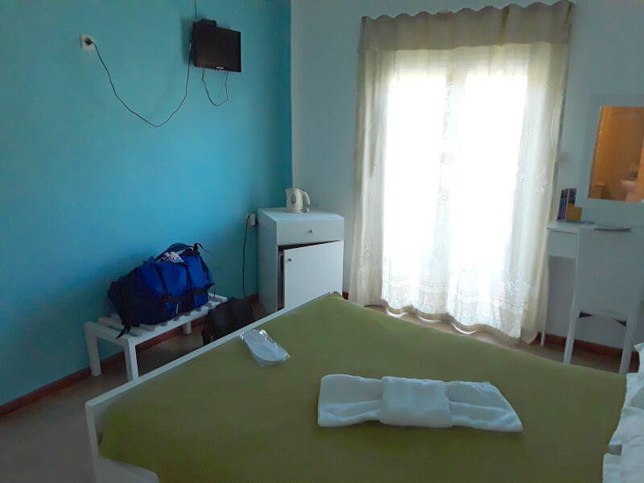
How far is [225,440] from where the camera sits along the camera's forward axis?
1.21 metres

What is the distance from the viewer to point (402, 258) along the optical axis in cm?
329

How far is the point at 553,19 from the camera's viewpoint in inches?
101

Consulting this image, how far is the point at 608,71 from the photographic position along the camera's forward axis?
2549 mm

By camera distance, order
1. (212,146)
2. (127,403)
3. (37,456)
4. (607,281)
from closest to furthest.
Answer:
(127,403) → (37,456) → (607,281) → (212,146)

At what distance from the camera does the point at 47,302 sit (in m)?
2.26

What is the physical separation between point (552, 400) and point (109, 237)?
225cm

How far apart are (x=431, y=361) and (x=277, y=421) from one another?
638 mm

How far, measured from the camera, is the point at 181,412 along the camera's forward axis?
4.35ft

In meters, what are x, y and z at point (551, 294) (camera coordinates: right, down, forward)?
(1.51, 0.35, 2.95)

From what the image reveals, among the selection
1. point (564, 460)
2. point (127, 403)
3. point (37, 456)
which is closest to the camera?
point (564, 460)

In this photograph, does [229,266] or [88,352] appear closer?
[88,352]

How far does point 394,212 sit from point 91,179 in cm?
196

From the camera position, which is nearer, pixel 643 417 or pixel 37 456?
pixel 643 417

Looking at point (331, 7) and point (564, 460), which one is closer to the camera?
point (564, 460)

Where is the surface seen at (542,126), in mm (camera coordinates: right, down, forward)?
(1322, -689, 2697)

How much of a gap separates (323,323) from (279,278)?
1198mm

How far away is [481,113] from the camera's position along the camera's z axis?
9.34ft

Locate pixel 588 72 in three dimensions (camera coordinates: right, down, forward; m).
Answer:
(1.54, -0.98, 2.60)

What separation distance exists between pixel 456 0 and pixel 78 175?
2453mm

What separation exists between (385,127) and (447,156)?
495 mm

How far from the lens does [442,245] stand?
3.08 metres

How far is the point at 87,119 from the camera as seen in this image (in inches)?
90.7
